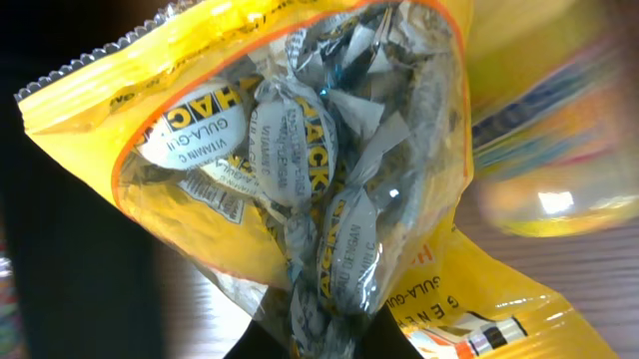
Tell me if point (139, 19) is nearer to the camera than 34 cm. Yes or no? yes
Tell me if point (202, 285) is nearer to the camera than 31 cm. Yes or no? yes
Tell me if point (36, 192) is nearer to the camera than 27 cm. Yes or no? yes
